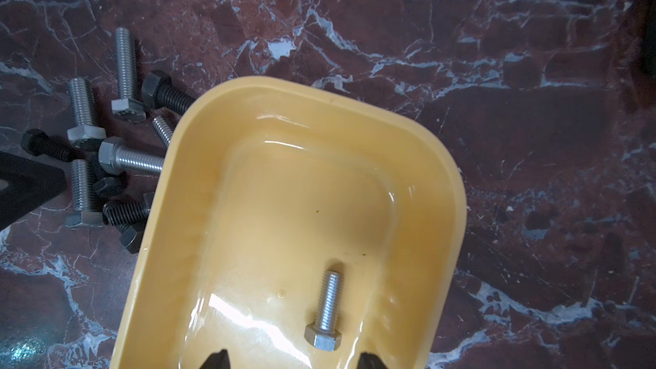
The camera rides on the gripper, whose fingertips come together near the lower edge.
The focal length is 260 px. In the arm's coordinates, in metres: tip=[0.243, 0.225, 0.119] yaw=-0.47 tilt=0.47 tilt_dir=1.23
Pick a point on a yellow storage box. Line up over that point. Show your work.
Yellow storage box: pixel (291, 202)
Spot straight below the gripper: (301, 285)
Gap right in the picture ≈ -0.008 m
Gap up in the picture ≈ 0.061 m
Picture right, in the arm's axes = (cos(yaw), sin(yaw)) = (cos(-0.47), sin(-0.47)) = (0.892, -0.453)
Picture up, in the arm's axes = (-sin(yaw), cos(yaw)) = (0.453, 0.892)
Move = gap right × picture right + gap up × picture up = -0.008 × (0.892, -0.453) + 0.061 × (0.453, 0.892) = (0.020, 0.058) m
Goal = tip + move = (0.243, 0.225) + (0.020, 0.058) = (0.263, 0.283) m
Length of the move = √(0.020² + 0.058²) = 0.061 m
Lined up before the move (within 0.02 m)? 0.061 ≥ 0.02, so no
